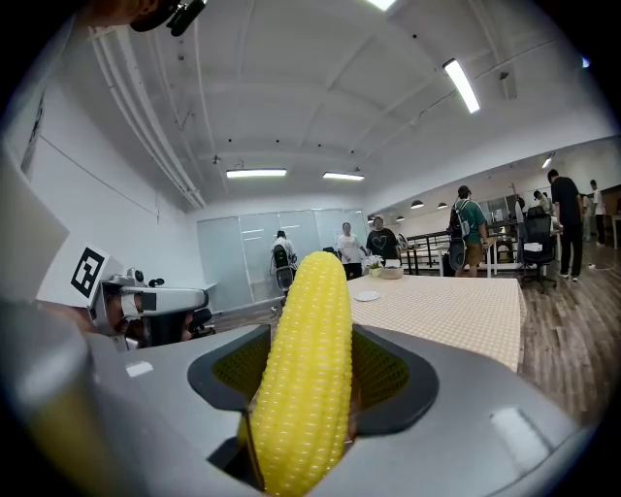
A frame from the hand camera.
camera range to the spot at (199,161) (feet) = 8.2
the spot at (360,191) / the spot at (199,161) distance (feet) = 16.8
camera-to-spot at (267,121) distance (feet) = 7.3
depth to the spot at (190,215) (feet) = 9.9
